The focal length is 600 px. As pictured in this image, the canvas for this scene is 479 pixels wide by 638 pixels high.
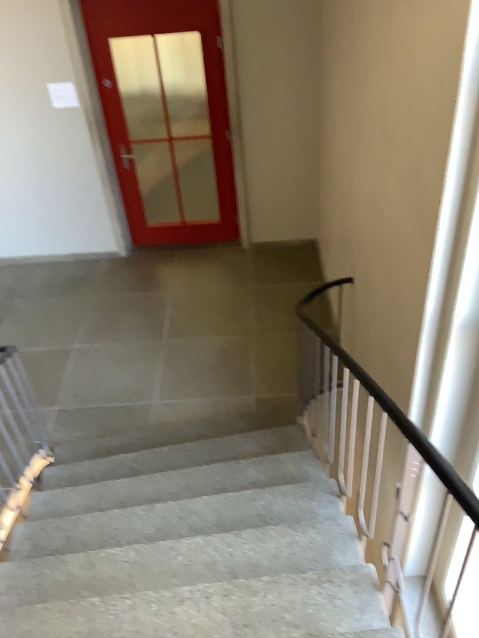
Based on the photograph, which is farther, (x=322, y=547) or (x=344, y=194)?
(x=344, y=194)

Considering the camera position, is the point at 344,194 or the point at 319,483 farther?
the point at 344,194

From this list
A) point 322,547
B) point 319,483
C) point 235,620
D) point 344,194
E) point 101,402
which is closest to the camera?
point 235,620

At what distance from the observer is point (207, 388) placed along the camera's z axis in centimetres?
449

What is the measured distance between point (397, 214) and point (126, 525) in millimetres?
1953

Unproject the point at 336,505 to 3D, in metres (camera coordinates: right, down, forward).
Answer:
(0.46, 0.89, 2.88)

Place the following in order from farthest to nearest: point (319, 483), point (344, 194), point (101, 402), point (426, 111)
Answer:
1. point (101, 402)
2. point (344, 194)
3. point (319, 483)
4. point (426, 111)

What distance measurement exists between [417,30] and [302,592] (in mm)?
2099

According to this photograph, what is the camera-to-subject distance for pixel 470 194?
1.88 meters

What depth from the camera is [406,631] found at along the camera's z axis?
2.10 meters

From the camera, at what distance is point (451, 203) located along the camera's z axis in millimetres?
1914

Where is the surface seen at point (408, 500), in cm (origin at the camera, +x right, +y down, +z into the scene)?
(76, 82, 271)

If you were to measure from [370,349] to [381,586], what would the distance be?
1416 mm

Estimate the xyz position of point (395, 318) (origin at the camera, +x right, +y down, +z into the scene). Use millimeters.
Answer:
(687, -3, 2630)

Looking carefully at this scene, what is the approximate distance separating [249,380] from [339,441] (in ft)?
5.47

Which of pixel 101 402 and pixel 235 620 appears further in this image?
pixel 101 402

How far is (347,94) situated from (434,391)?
6.83 feet

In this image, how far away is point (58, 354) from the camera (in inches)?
192

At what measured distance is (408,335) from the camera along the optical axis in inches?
93.2

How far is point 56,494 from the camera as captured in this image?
3.39 m

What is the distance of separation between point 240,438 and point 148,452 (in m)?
0.60

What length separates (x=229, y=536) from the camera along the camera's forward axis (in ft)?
9.16

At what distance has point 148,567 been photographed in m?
2.60
